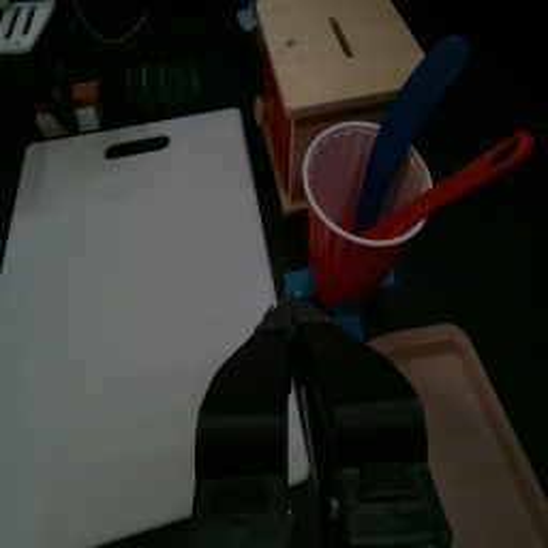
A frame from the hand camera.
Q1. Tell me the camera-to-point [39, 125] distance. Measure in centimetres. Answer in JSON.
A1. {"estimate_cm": 42}

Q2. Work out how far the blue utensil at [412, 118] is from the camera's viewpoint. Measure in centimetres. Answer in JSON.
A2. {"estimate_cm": 25}

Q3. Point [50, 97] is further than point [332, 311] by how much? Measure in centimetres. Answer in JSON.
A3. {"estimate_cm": 5}

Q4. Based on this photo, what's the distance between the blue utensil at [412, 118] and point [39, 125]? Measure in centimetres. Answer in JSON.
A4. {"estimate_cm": 44}

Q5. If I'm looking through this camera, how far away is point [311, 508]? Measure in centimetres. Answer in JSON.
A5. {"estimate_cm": 26}

